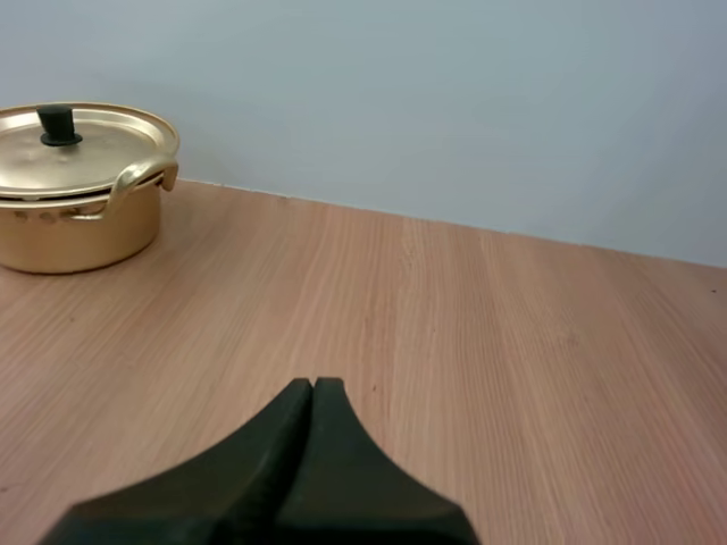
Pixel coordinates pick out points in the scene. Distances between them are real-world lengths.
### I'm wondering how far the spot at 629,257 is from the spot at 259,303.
15.8 inches

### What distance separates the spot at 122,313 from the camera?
12.0 inches

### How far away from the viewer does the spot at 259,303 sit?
13.2 inches

